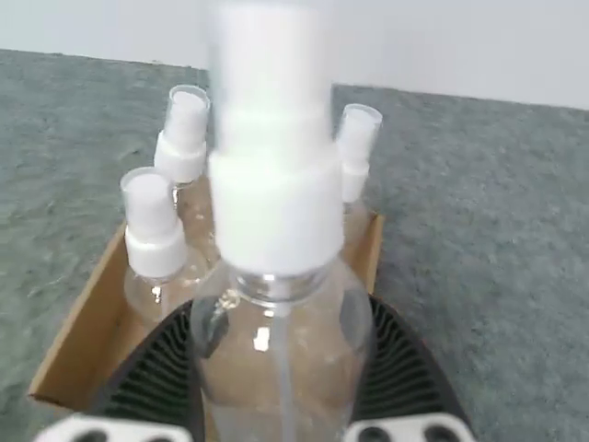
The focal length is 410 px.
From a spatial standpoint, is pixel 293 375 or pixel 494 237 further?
pixel 494 237

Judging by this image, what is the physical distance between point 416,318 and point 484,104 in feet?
0.802

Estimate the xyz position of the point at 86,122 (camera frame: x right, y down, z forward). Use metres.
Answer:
(-0.191, -0.088, 0.369)

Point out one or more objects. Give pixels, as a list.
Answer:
- clear bottle (277, 314)

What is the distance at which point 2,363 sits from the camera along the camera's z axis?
253 millimetres

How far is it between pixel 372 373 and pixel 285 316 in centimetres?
2.7

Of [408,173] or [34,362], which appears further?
[408,173]

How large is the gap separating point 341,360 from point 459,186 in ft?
0.962

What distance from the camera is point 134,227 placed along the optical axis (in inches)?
7.52

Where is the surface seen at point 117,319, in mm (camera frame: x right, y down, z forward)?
(-118, 62, 265)

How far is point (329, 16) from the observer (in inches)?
13.62

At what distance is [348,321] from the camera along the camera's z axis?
9.4 centimetres

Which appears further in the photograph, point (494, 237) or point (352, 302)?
point (494, 237)

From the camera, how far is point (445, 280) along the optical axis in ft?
0.988

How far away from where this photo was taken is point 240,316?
0.090 m

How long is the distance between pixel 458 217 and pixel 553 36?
188mm

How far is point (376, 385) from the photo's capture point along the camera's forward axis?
3.67 inches

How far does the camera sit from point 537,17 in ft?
1.154
